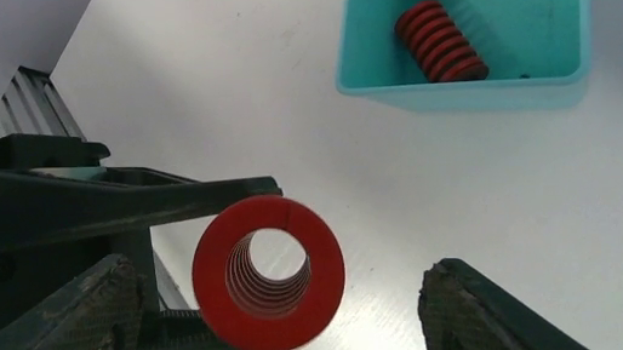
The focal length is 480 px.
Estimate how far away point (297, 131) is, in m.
0.333
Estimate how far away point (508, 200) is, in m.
0.246
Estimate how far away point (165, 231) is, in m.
0.390
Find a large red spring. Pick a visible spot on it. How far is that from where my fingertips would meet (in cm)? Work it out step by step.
Where the fingertips would meet: at (275, 282), depth: about 9.6 cm
Large red spring: at (445, 56), depth: about 25.1 cm
Ahead = object depth - fingertip depth = 25.1 - 9.6 = 15.5 cm
Right of the fingertips: about 9.1 cm
Down from the fingertips: about -6.6 cm
Distance = sqrt(ahead^2 + right^2 + down^2) = sqrt(15.5^2 + 9.1^2 + (-6.6)^2) = 19.1 cm
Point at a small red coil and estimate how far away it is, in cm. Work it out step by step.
Pixel: (259, 314)
Opposite edges: (243, 200), (293, 348)
Size in pixels = sqrt((293 - 243)^2 + (348 - 200)^2) = 156 px
True size: about 3.7 cm
Depth = focal length * true size / size in pixels = 480 * 3.7 / 156 = 11.4 cm
